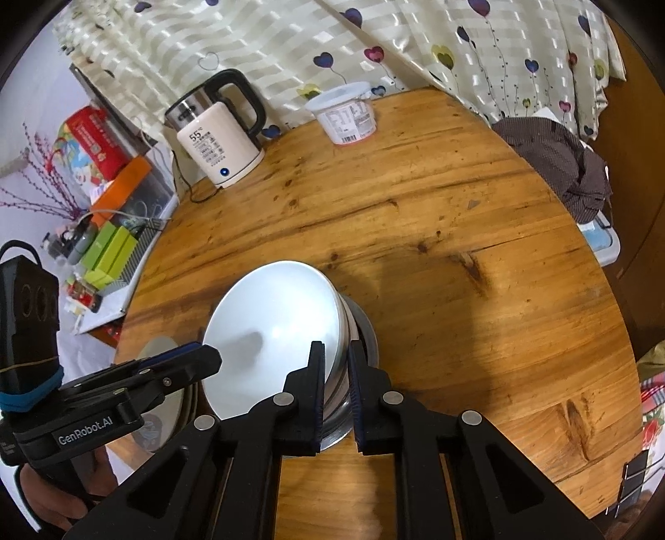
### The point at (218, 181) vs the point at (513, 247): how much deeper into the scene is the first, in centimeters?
32.1 cm

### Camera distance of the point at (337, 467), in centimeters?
15.2 cm

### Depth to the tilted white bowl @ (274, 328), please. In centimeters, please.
17.7 cm

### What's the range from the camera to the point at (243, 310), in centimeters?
17.8 cm

